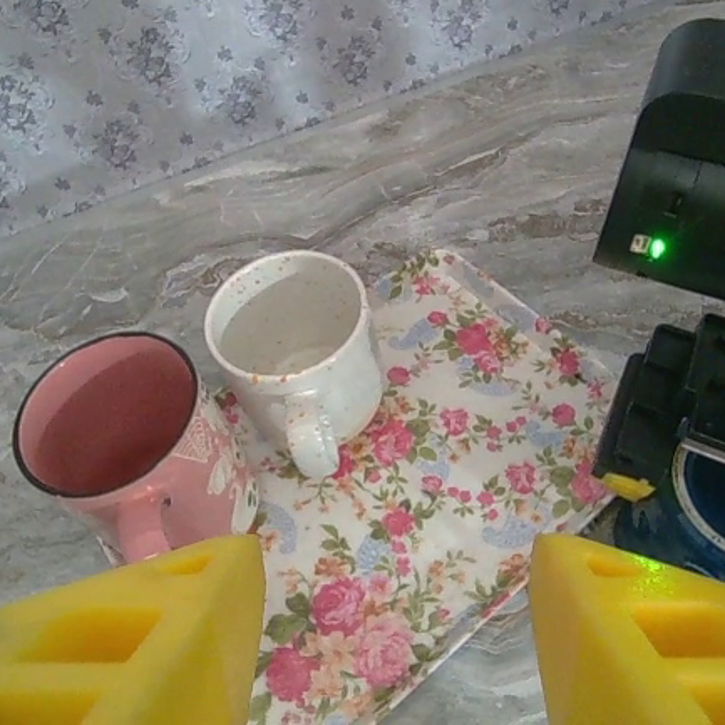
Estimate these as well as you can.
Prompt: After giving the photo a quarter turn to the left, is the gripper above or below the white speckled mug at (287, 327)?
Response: above

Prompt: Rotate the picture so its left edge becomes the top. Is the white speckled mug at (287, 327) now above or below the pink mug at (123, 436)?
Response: below

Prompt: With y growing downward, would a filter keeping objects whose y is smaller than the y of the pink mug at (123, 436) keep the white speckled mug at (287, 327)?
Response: yes

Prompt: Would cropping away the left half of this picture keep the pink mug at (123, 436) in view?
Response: no

